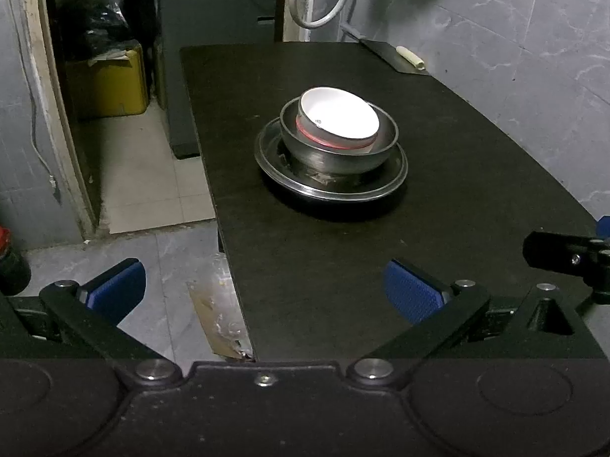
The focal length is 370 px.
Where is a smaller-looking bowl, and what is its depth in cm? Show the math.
Pixel: (334, 118)
Edges: (298, 108), (378, 130)
Size in pixels = sqrt((378 - 298)^2 + (130 - 108)^2) = 83 px
Real size ≈ 8.6 cm
Depth = focal length * real size / size in pixels = 370 * 8.6 / 83 = 38.3 cm
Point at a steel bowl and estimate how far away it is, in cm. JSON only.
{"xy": [320, 158], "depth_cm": 35.6}
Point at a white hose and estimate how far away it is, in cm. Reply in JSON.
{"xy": [304, 23], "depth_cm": 90.4}
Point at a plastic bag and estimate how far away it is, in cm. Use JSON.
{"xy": [90, 16], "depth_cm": 155.3}
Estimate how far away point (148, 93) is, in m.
1.976
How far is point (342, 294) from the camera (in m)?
0.295
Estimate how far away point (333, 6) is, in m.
0.970
